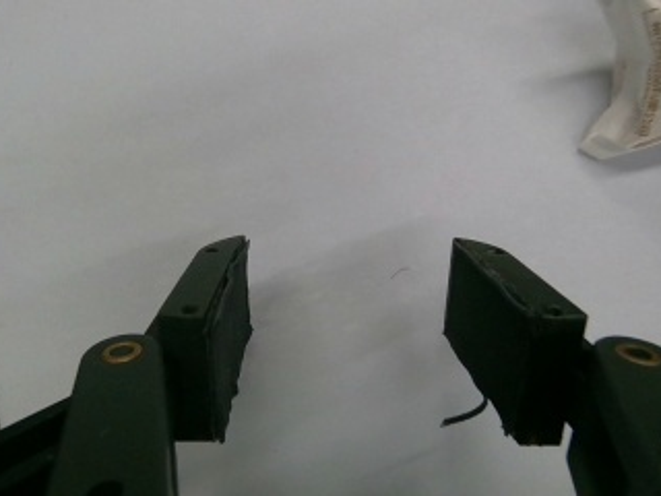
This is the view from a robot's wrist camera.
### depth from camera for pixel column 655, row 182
0.141m.

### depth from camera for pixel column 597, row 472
0.062m.

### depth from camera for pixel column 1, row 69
0.135m.

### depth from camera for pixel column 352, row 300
0.122m.

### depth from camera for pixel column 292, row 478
0.108m.

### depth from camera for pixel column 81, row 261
0.119m.

